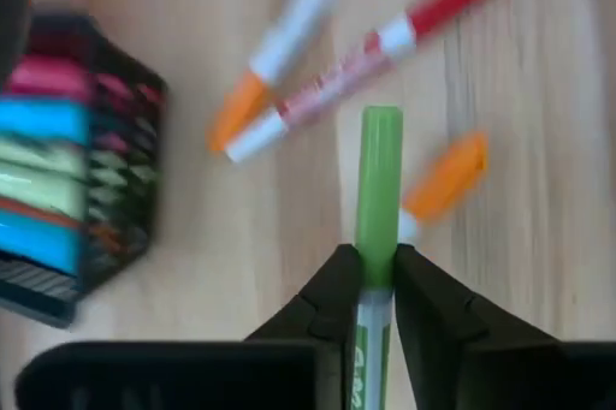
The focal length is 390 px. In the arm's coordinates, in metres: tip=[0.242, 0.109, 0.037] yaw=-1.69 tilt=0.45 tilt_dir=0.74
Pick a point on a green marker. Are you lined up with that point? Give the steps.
Green marker: at (375, 224)
Going straight down, the gripper lands at: (377, 265)
Error right in the picture ≈ 0.003 m
Error up in the picture ≈ 0.014 m
Picture right, in the arm's axes = (cos(yaw), sin(yaw)) = (cos(-1.69), sin(-1.69)) = (-0.119, -0.993)
Picture up, in the arm's axes = (-sin(yaw), cos(yaw)) = (0.993, -0.119)
Move = error right × picture right + error up × picture up = 0.003 × (-0.119, -0.993) + 0.014 × (0.993, -0.119) = (0.014, -0.005) m
Goal = tip + move = (0.242, 0.109) + (0.014, -0.005) = (0.256, 0.104) m
Distance to move = √(0.014² + (-0.005)²) = 0.015 m
Lined up (within 0.02 m)? 0.015 < 0.02, so yes
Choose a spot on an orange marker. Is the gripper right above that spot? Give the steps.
Orange marker: at (457, 170)
Going straight down, the gripper lands at: (377, 265)
Error right in the picture ≈ 0.019 m
Error up in the picture ≈ 0.027 m
Picture right, in the arm's axes = (cos(yaw), sin(yaw)) = (cos(-1.69), sin(-1.69)) = (-0.119, -0.993)
Picture up, in the arm's axes = (-sin(yaw), cos(yaw)) = (0.993, -0.119)
Move = error right × picture right + error up × picture up = 0.019 × (-0.119, -0.993) + 0.027 × (0.993, -0.119) = (0.025, -0.022) m
Goal = tip + move = (0.242, 0.109) + (0.025, -0.022) = (0.267, 0.087) m
Distance to move = √(0.025² + (-0.022)²) = 0.033 m
Lined up (within 0.02 m)? 0.033 ≥ 0.02, so no
